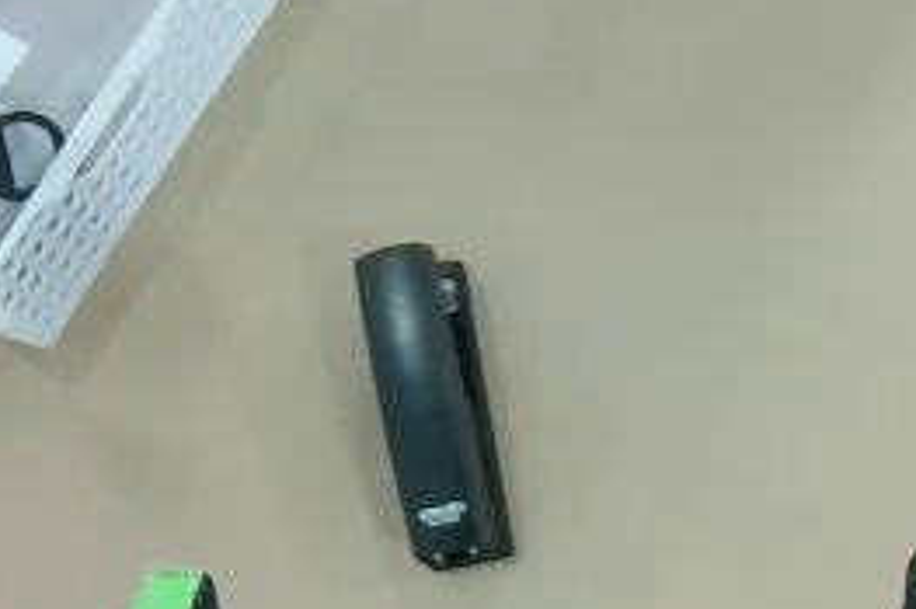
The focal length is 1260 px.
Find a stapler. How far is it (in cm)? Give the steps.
Pixel: (430, 405)
Edge pixels: (406, 246), (461, 565)
Size in the image = sqrt((461 - 406)^2 + (565 - 246)^2) = 324 px
Physical size: about 11.5 cm
Distance = focal length * physical size / size in the image = 1260 * 11.5 / 324 = 44.7 cm
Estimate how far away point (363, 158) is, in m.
0.530
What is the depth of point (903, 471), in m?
0.439
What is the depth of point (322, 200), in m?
0.527
